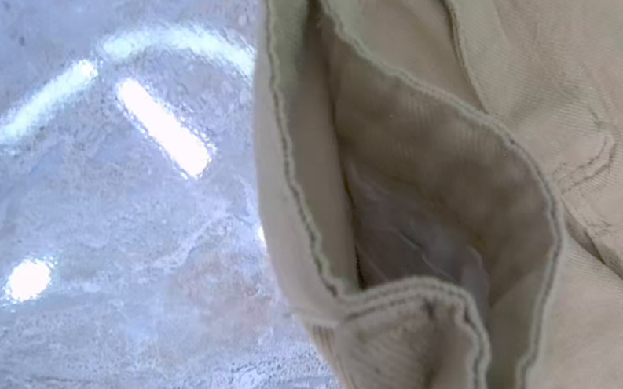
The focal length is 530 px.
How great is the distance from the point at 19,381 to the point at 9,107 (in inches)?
5.05

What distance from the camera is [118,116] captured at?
226 millimetres

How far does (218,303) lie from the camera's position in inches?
10.36

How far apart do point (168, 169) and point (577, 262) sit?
0.621 feet

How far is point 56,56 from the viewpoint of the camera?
0.711 feet

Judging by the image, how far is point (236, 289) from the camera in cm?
25.9

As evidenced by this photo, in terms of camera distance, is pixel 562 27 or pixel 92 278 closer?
pixel 562 27

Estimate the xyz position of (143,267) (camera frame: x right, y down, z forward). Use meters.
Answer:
(-0.069, 0.028, 0.257)

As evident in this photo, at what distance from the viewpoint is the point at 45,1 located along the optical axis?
0.209m

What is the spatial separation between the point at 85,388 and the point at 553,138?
0.802ft

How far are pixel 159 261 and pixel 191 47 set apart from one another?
0.092m

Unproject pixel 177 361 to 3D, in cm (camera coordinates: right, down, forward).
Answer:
(-5.9, 7.3, 28.0)

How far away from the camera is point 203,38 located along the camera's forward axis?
0.684ft

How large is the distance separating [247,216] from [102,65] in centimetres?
7.8

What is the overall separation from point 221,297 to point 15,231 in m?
0.086

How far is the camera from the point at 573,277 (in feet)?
0.798

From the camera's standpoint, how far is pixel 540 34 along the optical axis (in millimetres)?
193

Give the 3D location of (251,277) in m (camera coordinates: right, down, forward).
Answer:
(-0.024, 0.034, 0.256)

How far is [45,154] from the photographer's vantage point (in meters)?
0.235

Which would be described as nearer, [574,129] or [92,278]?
[574,129]
